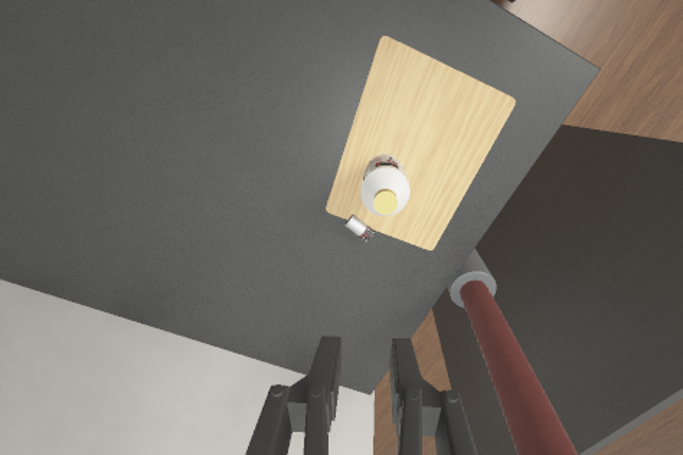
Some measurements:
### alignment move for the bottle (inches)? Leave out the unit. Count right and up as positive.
[0.7, 0.7]

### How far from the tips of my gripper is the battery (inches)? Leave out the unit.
15.0

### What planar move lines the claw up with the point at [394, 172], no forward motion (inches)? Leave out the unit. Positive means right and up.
[1.2, 1.1]

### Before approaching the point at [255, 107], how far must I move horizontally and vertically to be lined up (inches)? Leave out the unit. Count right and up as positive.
[-7.0, 4.0]

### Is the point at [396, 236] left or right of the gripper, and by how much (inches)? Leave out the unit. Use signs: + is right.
1.9

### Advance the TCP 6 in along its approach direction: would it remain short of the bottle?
Yes

